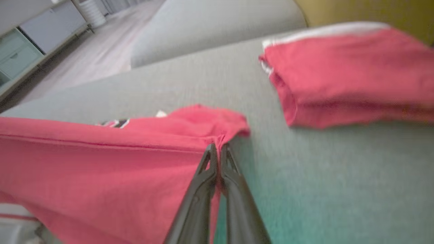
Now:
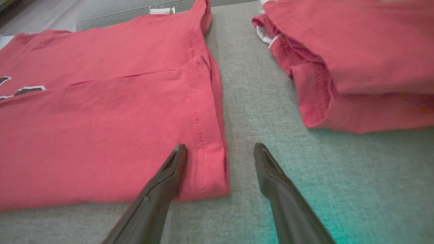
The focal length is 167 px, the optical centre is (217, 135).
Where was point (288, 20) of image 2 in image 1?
[278, 59]
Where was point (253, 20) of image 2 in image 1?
[259, 57]
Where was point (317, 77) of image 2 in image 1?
[292, 95]
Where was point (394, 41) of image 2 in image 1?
[332, 72]
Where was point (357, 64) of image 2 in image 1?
[307, 87]
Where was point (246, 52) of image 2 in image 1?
[254, 79]
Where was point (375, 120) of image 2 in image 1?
[327, 118]
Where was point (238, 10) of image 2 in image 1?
[251, 48]
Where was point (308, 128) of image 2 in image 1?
[288, 125]
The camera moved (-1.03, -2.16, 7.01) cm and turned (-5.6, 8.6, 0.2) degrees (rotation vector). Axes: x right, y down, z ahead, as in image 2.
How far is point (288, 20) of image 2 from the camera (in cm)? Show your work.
In image 1: (278, 59)
Lens distortion: small
With the camera's turn undone = (278, 59) rotated by (5.6, -8.6, -0.2) degrees = (253, 42)
Shift in x = 253 − 288 = -35 px
Pixels from centre = 253 − 217 = 36 px
Depth = (focal length × move right − pixels from centre × move ahead) / shift = (167 × (-1.03) − 36 × 7.01) / (-35) = (-172.01 − 252.36) / (-35) = -424.37 / (-35) = 12.1 cm
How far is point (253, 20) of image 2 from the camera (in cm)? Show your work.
In image 1: (259, 57)
Lens distortion: small
With the camera's turn undone = (259, 57) rotated by (5.6, -8.6, -0.2) degrees = (234, 38)
Shift in x = 234 − 253 = -19 px
Pixels from centre = 234 − 217 = 17 px
Depth = (focal length × move right − pixels from centre × move ahead) / shift = (167 × (-1.03) − 17 × 7.01) / (-19) = (-172.01 − 119.17) / (-19) = -291.18 / (-19) = 15.3 cm
